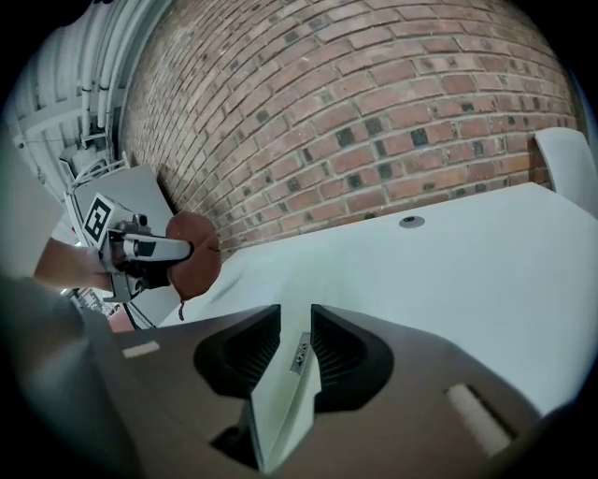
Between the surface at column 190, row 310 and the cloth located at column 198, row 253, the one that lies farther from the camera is the surface at column 190, row 310.
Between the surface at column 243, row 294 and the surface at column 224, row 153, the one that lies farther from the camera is the surface at column 224, row 153.
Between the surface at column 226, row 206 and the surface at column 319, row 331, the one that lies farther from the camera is the surface at column 226, row 206.
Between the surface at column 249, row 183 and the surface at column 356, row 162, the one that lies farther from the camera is the surface at column 249, row 183.
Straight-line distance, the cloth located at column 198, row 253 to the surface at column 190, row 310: 38 centimeters.
